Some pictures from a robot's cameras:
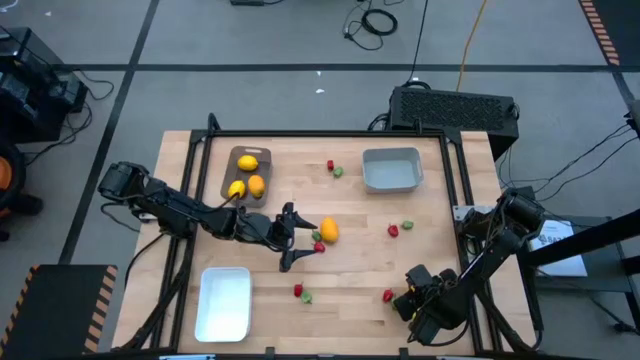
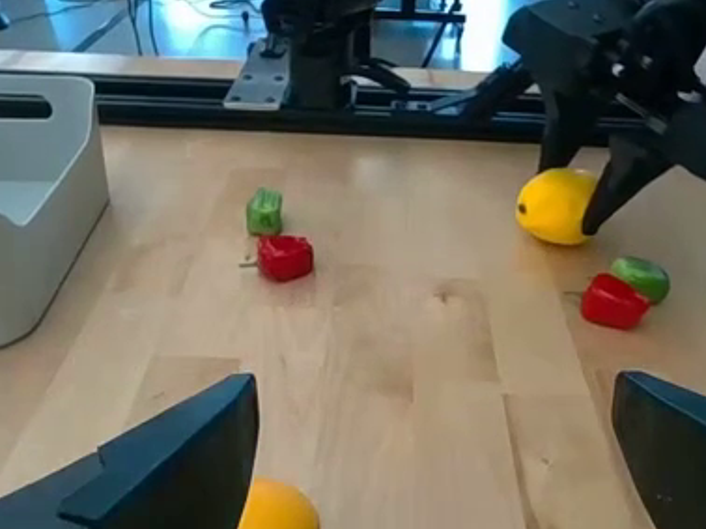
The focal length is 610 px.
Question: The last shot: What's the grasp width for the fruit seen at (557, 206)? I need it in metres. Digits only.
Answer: 0.044

